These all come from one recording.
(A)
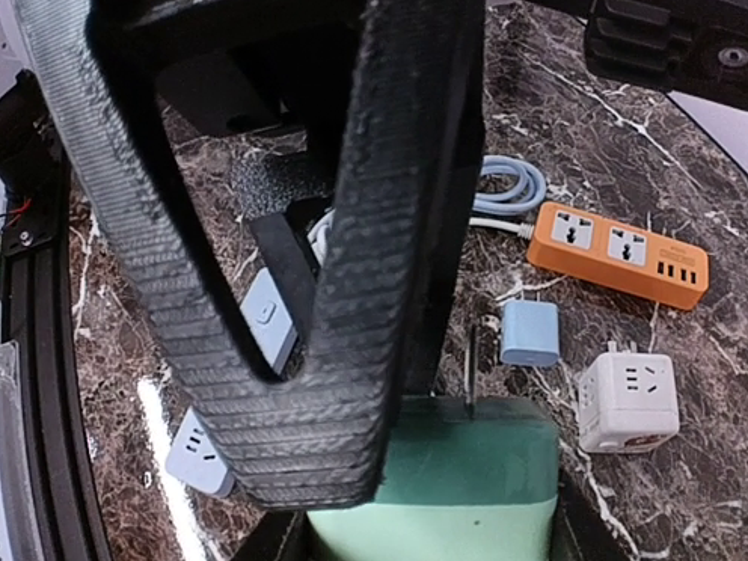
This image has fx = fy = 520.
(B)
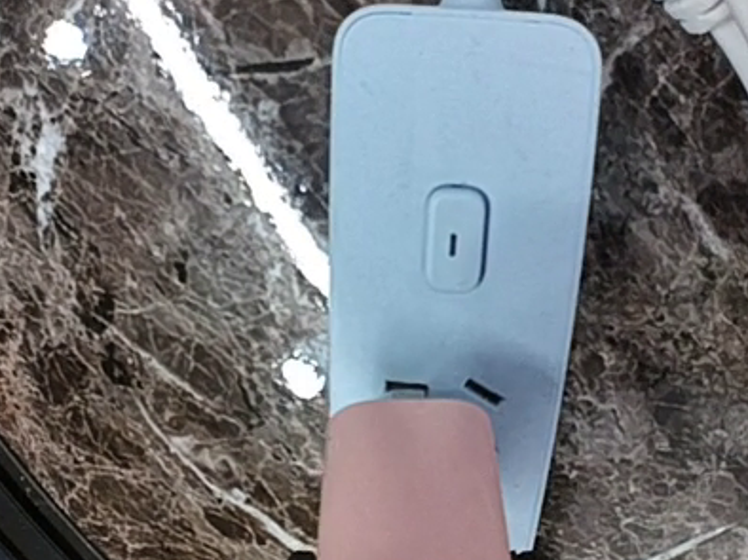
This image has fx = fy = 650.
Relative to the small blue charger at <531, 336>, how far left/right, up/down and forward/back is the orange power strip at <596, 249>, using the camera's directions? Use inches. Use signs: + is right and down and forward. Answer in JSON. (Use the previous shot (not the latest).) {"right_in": 2.5, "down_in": -2.4, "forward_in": 1.8}
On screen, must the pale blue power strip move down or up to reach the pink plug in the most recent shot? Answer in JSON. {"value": "down"}
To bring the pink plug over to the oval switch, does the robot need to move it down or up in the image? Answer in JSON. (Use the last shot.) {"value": "up"}
